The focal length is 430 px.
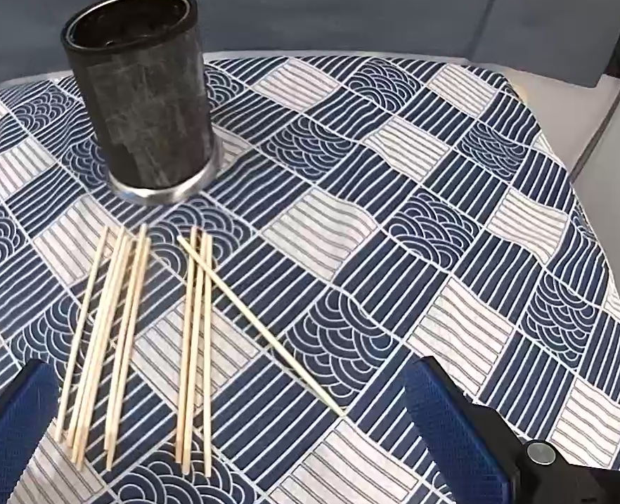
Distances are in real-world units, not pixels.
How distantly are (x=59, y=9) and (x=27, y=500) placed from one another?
0.53 m

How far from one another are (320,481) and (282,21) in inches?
19.11

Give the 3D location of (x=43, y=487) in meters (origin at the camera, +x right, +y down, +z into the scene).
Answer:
(-0.179, 0.172, 0.231)

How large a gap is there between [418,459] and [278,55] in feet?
1.55

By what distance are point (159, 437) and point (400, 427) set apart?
0.17 meters

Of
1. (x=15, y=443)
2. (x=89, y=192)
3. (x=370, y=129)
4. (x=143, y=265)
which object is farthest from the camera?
(x=370, y=129)

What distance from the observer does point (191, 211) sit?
14.69 inches

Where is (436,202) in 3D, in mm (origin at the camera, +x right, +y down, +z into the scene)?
(122, -46, 400)

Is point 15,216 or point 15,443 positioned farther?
point 15,216

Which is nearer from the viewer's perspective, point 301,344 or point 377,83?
point 301,344

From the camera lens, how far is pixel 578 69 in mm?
531

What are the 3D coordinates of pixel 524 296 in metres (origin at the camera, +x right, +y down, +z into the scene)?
(0.193, 0.039, 0.352)

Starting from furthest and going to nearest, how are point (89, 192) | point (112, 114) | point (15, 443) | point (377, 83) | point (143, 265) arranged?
point (377, 83), point (89, 192), point (143, 265), point (112, 114), point (15, 443)

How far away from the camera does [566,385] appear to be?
307 mm

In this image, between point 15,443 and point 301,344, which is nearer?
point 15,443

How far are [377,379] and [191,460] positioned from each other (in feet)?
0.47

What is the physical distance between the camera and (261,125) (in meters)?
0.44

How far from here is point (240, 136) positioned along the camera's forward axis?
428 mm

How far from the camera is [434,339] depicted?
325 mm

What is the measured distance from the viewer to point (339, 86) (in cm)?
48.6

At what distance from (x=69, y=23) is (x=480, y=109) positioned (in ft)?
1.50

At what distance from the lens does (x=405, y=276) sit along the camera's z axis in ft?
1.16

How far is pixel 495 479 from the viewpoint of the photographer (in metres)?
0.07
